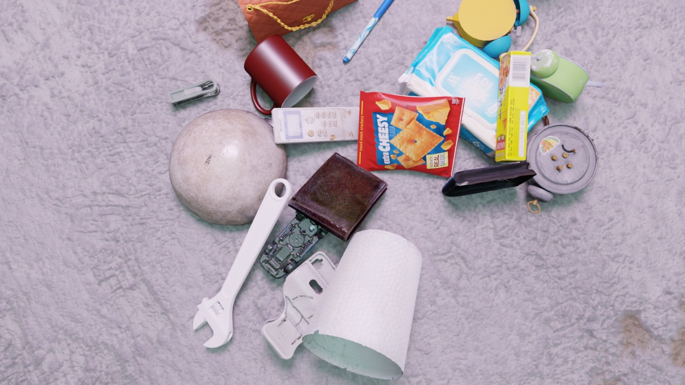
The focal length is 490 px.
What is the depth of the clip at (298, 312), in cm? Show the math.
Opposite edges: (323, 252), (274, 350)
True size ≈ 15.9 cm
Apparent size = sqrt((323 - 274)^2 + (350 - 252)^2) = 110 px
Depth = focal length * true size / apparent size = 490 * 15.9 / 110 = 70.8 cm
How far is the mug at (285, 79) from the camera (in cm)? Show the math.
Opposite edges: (251, 50), (298, 102)
True size ≈ 10.4 cm
Apparent size = sqrt((298 - 251)^2 + (102 - 50)^2) = 70 px
Depth = focal length * true size / apparent size = 490 * 10.4 / 70 = 72.8 cm
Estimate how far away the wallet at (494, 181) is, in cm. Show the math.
Opposite edges: (441, 189), (536, 174)
True size ≈ 13.7 cm
Apparent size = sqrt((536 - 441)^2 + (189 - 174)^2) = 96 px
Depth = focal length * true size / apparent size = 490 * 13.7 / 96 = 69.9 cm
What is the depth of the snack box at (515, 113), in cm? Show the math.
Opposite edges: (516, 51), (510, 161)
True size ≈ 15.2 cm
Apparent size = sqrt((516 - 510)^2 + (161 - 51)^2) = 110 px
Depth = focal length * true size / apparent size = 490 * 15.2 / 110 = 67.7 cm
